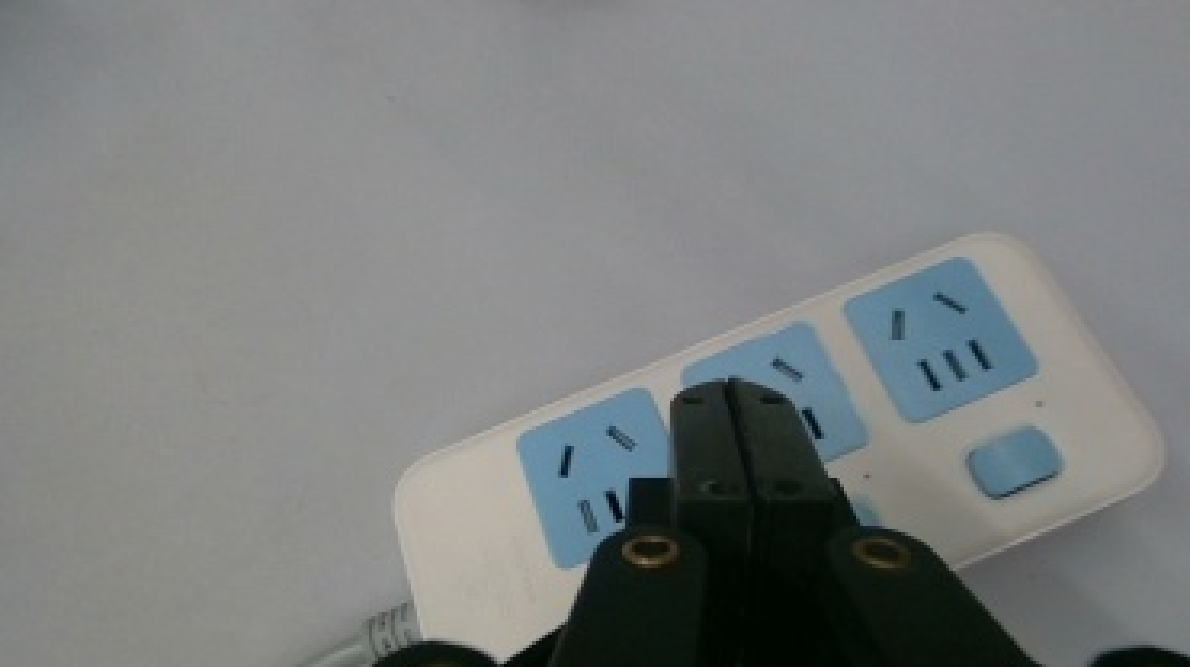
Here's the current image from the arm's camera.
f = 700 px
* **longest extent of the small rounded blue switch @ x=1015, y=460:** 1.9 cm
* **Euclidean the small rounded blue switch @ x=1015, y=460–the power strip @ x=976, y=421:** 1.1 cm
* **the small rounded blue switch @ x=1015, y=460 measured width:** 1.1 cm
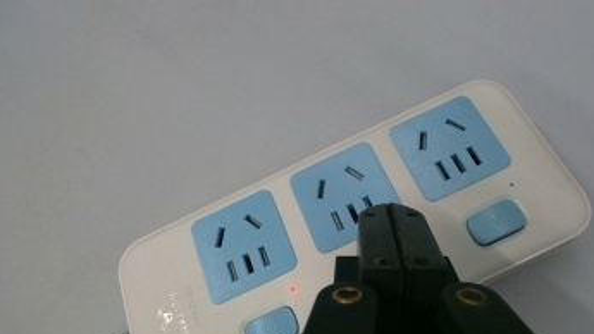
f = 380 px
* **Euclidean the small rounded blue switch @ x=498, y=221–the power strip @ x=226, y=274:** 9.6 cm
